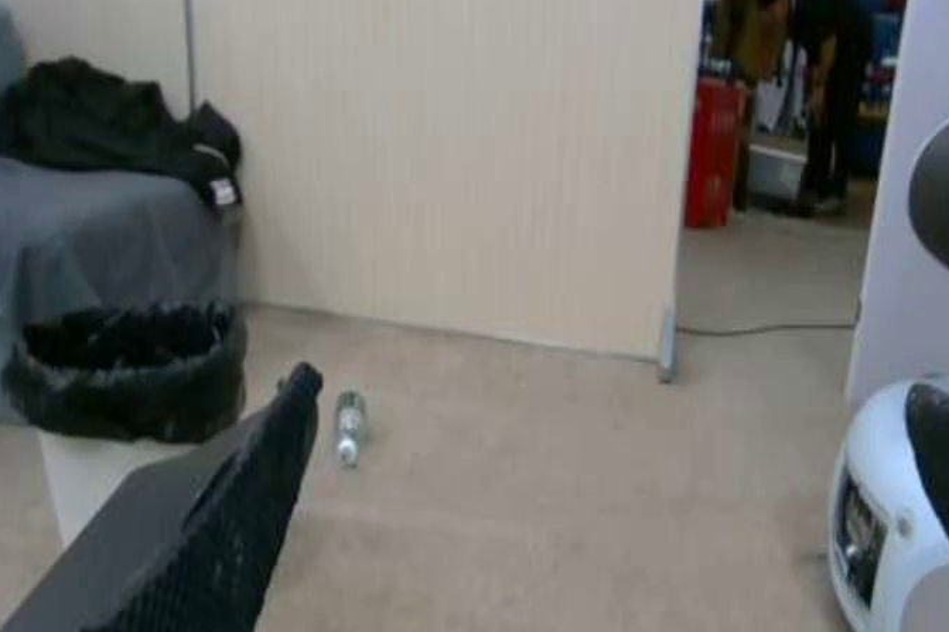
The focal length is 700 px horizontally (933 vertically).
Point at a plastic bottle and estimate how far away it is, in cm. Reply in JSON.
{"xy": [348, 424], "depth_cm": 123.0}
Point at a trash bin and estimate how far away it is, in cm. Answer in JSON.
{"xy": [96, 461], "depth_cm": 75.8}
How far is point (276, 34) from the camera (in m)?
1.717
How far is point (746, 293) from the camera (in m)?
2.515
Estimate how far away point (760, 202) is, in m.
4.140
